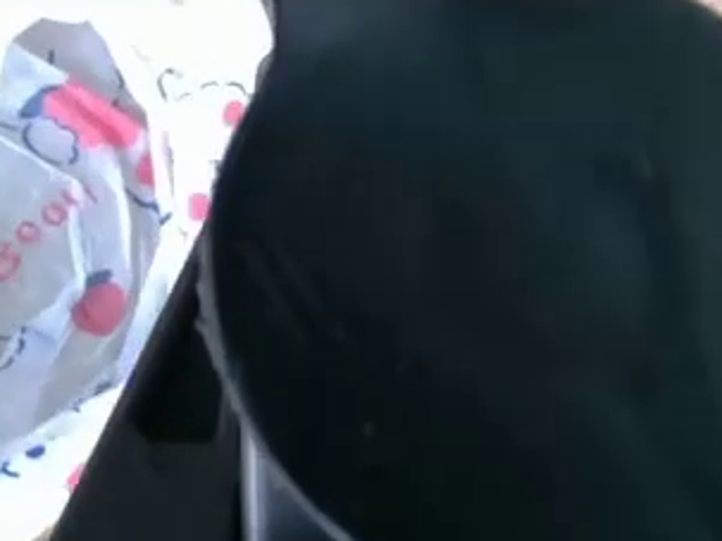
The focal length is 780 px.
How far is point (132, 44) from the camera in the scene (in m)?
0.359

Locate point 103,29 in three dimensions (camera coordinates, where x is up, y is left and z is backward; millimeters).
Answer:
(118, 126, -370)

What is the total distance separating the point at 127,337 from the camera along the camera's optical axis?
12.95 inches

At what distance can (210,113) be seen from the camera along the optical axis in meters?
0.310

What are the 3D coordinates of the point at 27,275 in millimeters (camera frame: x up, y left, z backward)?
(-2, 145, -332)

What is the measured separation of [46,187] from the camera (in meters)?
0.346

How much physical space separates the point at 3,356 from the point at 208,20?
0.541 ft

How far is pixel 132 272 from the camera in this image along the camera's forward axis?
13.45 inches

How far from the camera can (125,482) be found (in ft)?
0.268

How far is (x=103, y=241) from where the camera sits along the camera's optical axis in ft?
1.118

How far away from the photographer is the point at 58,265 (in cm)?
33.5

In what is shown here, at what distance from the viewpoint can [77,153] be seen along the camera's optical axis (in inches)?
13.93

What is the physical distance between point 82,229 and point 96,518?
11.12 inches

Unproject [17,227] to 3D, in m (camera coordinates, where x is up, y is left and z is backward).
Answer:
(0.019, 0.153, -0.338)

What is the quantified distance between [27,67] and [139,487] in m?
0.325
